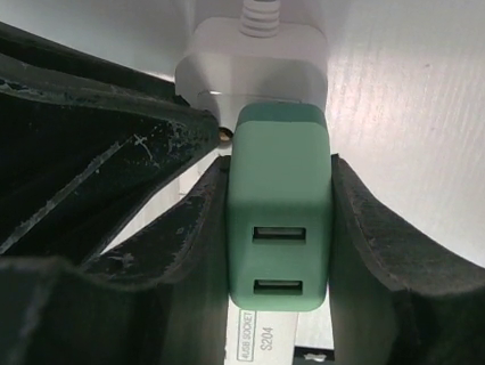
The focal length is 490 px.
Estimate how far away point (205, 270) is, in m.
0.08
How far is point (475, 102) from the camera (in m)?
0.18
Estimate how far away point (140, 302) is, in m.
0.04
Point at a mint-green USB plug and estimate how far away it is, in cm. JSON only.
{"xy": [280, 171], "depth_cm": 11.9}
